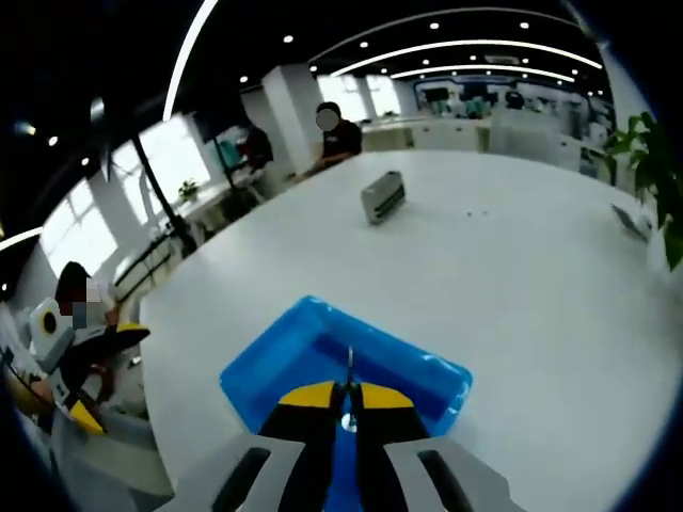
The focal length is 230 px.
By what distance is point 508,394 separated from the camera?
0.443 ft

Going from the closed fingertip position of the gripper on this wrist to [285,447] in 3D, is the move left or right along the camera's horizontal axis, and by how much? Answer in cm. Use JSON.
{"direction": "left", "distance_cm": 2.1}

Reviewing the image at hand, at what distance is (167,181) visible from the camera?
9.013ft

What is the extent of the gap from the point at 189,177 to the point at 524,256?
4.370 metres

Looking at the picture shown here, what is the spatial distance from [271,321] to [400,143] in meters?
3.281

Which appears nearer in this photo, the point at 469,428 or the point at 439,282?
the point at 469,428

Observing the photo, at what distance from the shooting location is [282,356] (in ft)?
0.696

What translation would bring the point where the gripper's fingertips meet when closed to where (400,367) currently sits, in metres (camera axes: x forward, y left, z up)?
(0.041, -0.041, -0.014)

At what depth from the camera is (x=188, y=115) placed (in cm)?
255.2

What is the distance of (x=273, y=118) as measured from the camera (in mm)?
3601

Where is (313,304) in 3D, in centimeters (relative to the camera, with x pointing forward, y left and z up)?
(21.4, 3.0, -3.0)

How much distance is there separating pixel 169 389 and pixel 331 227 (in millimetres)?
416

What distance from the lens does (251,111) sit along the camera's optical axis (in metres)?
3.282

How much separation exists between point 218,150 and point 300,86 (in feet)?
8.128

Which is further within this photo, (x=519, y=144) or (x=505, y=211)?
(x=519, y=144)

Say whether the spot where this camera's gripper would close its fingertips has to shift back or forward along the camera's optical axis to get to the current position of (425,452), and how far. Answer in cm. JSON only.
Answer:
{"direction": "back", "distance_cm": 7.9}

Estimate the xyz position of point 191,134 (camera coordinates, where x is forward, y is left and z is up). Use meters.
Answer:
(2.759, 2.682, 2.420)

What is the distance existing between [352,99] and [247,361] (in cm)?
594.7

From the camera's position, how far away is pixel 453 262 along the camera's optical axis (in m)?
0.279

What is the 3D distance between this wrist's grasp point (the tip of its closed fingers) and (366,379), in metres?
0.074

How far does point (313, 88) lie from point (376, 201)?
13.038 ft

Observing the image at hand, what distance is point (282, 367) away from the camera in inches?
8.45

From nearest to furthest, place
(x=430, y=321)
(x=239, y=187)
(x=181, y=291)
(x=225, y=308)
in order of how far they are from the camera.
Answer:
(x=430, y=321) < (x=225, y=308) < (x=181, y=291) < (x=239, y=187)

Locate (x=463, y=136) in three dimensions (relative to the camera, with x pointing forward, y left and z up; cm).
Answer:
(173.6, -118.9, 136.5)

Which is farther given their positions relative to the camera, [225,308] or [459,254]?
[225,308]

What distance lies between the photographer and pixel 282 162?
13.176 feet

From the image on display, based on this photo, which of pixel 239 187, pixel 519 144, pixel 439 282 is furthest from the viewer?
pixel 239 187
